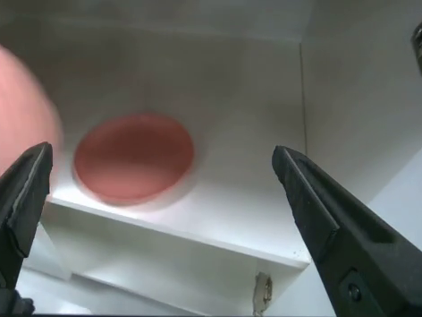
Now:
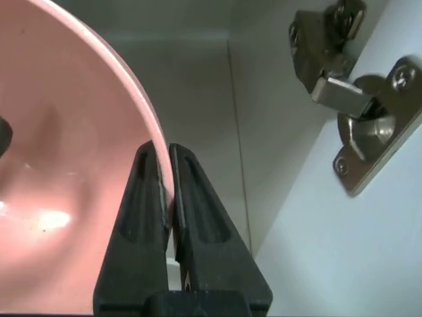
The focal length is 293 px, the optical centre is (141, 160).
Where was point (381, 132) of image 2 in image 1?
out of view
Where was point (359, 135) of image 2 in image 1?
out of view
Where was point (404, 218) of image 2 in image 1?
out of view
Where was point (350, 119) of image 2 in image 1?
out of view
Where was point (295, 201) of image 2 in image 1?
[388, 198]
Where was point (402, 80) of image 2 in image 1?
out of view
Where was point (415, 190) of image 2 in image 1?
out of view
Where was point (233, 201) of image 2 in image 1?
hidden
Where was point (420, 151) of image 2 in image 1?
out of view
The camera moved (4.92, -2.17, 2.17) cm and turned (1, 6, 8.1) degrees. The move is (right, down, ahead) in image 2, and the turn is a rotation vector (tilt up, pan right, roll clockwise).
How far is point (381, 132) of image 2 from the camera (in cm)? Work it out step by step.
Match in image 1: out of view, so can't triangulate
Depth by eye ~ 11.6 cm
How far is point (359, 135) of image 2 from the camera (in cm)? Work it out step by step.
Match in image 1: out of view, so can't triangulate
Depth by eye ~ 12.8 cm
